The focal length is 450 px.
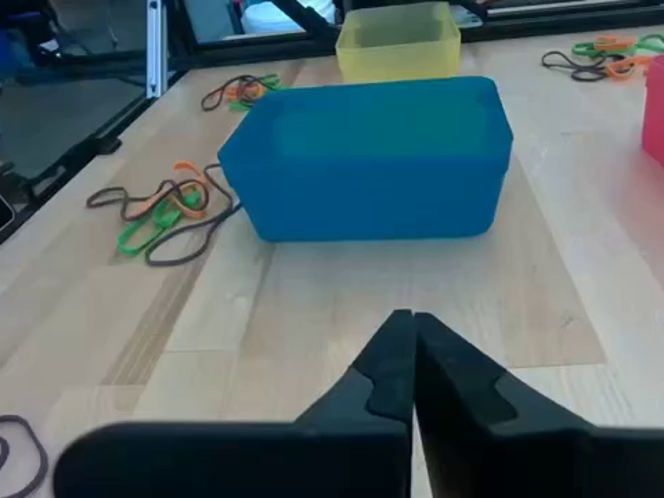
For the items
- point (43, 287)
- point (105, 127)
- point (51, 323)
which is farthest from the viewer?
point (105, 127)

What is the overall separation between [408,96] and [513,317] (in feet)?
0.663

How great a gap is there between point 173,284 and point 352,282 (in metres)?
0.121

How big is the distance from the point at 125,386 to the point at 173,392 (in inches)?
1.14

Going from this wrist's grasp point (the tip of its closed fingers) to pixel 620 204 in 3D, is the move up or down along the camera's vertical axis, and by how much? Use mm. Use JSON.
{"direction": "up", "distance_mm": 51}

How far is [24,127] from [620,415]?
12.089ft

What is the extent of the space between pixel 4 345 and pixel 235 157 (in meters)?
0.181

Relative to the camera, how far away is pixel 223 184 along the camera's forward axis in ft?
1.336

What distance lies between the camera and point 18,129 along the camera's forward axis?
3099mm

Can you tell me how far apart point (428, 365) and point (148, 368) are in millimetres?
214

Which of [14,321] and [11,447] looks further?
[14,321]

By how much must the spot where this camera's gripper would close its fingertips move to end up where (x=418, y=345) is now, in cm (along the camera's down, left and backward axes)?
(-0.1, 0.4, 2.3)

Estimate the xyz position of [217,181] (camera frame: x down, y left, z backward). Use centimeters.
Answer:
(-6.0, 10.1, -41.3)

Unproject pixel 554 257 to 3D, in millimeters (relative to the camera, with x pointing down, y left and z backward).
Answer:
(6, -139, -269)

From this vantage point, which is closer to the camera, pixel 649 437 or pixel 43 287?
pixel 649 437

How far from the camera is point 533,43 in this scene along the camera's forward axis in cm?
58.9

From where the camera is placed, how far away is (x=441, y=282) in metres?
0.269

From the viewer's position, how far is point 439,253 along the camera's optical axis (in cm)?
29.0

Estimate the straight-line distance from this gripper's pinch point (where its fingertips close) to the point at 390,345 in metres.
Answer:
0.026

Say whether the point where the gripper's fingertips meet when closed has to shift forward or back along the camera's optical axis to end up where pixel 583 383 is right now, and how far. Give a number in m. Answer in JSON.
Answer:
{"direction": "forward", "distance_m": 0.094}

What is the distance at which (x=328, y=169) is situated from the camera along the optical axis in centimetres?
27.1

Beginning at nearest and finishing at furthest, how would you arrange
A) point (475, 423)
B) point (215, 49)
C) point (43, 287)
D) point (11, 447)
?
1. point (475, 423)
2. point (11, 447)
3. point (43, 287)
4. point (215, 49)

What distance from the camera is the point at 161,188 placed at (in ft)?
1.338

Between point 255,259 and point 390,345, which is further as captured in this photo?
point 255,259

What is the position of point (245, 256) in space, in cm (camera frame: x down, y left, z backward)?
(0.5, 5.9, -32.0)

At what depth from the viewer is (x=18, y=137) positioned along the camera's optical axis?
2987 mm

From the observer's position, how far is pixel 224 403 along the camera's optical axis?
0.229m
